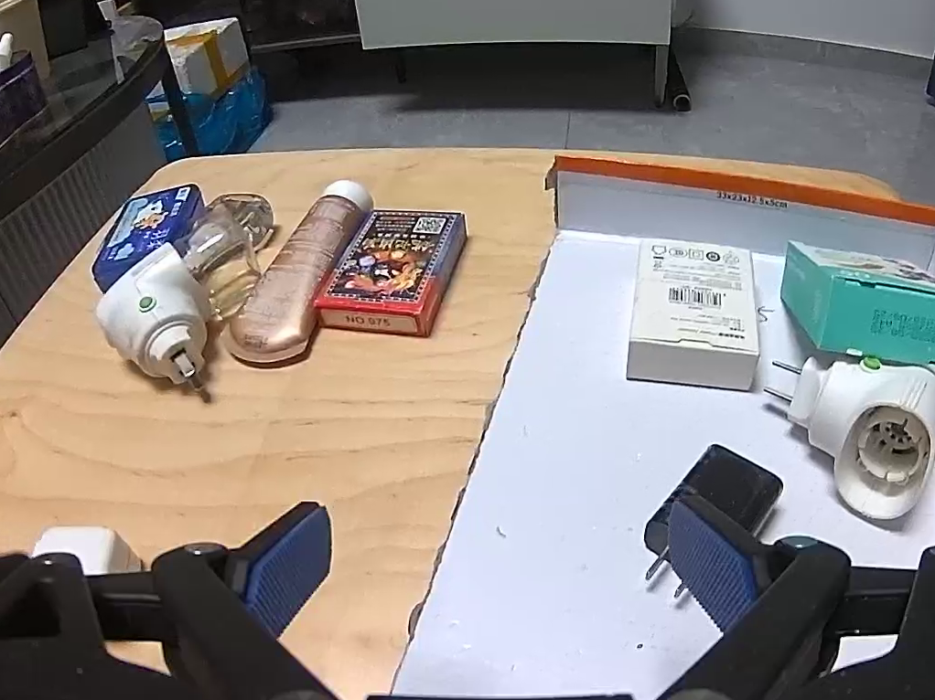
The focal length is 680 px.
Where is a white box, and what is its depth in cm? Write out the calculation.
Position in the image: (695, 319)
Opposite edges: (632, 307), (756, 319)
Span in pixels = sqrt((756 - 632)**2 + (319 - 307)**2) = 125 px
Real span ~ 5.7 cm
Distance from the camera = focal length * real span / span in pixels = 680 * 5.7 / 125 = 31.0 cm
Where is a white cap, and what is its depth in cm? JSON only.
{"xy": [349, 191], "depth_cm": 38.8}
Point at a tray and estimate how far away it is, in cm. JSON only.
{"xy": [538, 603], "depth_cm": 23.2}
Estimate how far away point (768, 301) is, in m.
0.336
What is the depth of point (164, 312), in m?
0.306
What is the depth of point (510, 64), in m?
1.548
